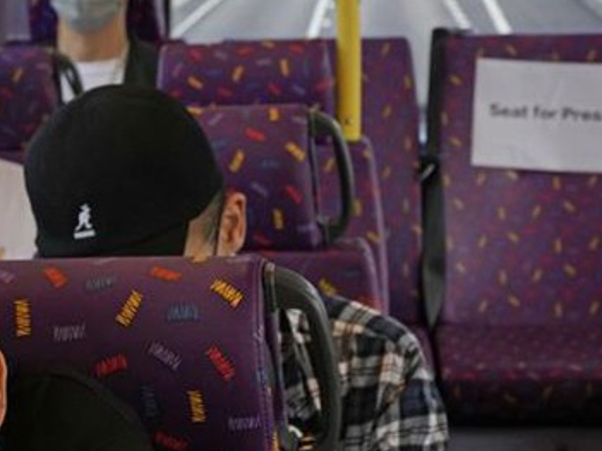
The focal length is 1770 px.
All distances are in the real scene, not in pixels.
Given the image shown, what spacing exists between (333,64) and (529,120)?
2.42 feet

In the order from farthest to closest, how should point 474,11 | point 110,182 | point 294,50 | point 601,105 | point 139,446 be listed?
1. point 474,11
2. point 601,105
3. point 294,50
4. point 110,182
5. point 139,446

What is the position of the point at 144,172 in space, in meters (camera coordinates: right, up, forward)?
(-0.22, 0.08, 2.49)

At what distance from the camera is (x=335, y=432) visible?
1780mm

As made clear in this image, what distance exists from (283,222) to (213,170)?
3.69 feet

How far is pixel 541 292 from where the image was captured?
5.23 meters

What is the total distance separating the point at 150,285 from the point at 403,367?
65 cm

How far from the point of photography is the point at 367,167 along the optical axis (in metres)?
4.48

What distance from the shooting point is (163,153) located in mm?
2500

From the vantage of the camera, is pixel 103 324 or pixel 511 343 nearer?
pixel 103 324

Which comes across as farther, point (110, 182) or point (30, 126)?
point (30, 126)

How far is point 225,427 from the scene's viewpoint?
1.71 meters

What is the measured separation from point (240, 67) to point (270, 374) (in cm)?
273

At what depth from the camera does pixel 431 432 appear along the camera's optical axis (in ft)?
7.46

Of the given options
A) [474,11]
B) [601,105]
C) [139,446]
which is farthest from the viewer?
[474,11]

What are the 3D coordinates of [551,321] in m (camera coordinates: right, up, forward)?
(0.72, -0.28, 5.22)

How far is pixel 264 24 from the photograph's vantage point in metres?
6.87

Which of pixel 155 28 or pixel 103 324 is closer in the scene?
pixel 103 324

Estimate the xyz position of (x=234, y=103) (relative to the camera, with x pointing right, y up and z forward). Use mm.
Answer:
(-164, 297, 4349)

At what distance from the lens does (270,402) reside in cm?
171

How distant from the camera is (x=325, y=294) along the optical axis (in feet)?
8.24

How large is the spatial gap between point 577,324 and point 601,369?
1.78ft

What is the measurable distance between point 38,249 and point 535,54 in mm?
2939
